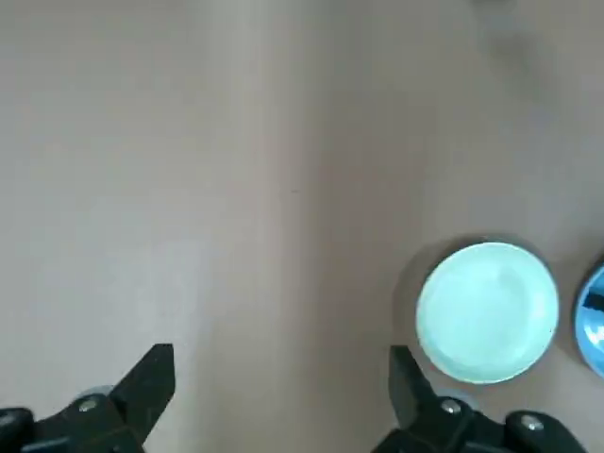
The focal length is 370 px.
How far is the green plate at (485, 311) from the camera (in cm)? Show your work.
Real span ~ 20.4 cm
Opposite edges: (415, 312), (559, 312)
Span in pixels = 559 - 415 = 144 px
Distance = focal length * real span / span in pixels = 370 * 20.4 / 144 = 52.4 cm
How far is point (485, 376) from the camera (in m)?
0.510
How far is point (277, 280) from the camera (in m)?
0.496
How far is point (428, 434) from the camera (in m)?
0.081
